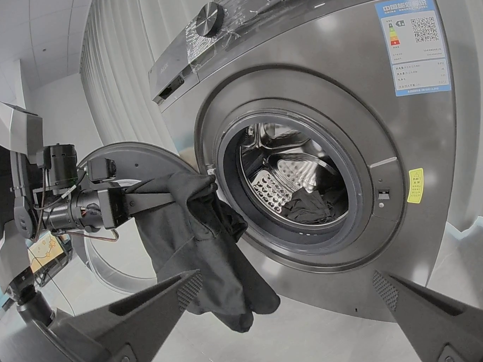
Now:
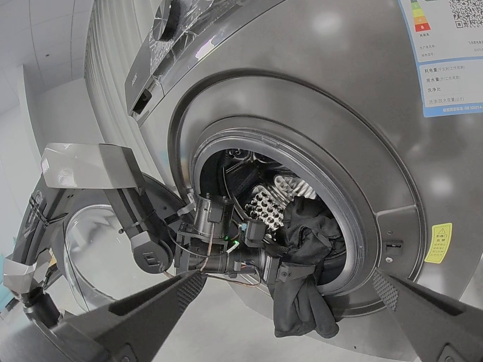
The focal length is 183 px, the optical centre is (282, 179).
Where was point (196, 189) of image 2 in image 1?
[219, 163]
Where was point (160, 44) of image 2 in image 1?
[200, 39]
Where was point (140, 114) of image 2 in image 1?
[166, 99]
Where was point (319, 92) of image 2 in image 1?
[329, 81]
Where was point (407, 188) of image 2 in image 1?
[389, 146]
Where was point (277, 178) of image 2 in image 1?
[280, 163]
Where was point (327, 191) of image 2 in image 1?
[334, 150]
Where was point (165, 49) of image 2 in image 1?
[208, 43]
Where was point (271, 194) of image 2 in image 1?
[275, 178]
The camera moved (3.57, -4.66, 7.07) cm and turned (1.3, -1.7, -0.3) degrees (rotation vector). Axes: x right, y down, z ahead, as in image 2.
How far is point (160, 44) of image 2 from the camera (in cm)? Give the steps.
Match in image 1: (200, 39)
Lens distortion: too large to triangulate
Depth ≈ 19.1 cm
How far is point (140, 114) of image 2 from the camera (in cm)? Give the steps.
Match in image 1: (166, 99)
Lens distortion: too large to triangulate
Depth ≈ 32.5 cm
